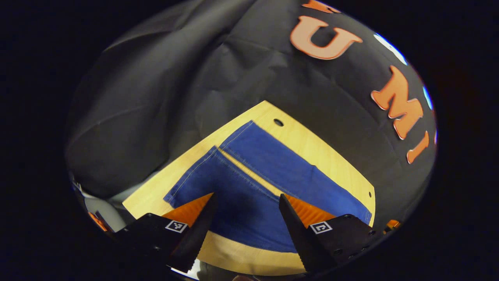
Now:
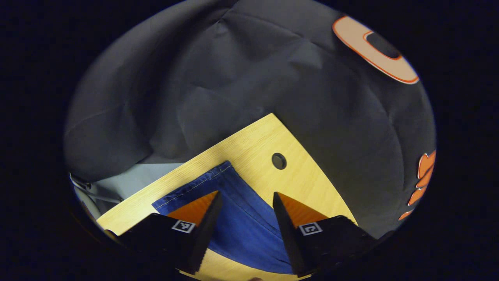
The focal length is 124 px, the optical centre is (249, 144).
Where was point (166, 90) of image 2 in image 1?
[189, 94]
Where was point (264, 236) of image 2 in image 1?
[290, 163]
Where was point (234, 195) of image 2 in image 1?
[262, 138]
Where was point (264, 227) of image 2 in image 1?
[288, 157]
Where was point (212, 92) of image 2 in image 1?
[222, 93]
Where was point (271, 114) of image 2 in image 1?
[264, 100]
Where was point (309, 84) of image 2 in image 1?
[282, 77]
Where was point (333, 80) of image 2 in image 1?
[295, 71]
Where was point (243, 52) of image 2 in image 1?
[241, 64]
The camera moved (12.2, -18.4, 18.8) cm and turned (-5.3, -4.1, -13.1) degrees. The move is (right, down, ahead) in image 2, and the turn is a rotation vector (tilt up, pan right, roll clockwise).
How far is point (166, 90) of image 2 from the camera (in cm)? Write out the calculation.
Match in image 1: (189, 94)
Lens distortion: too large to triangulate
Estimated depth ≈ 36.3 cm
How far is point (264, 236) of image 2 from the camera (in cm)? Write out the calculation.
Match in image 1: (290, 163)
Lens distortion: too large to triangulate
Estimated depth ≈ 22.7 cm
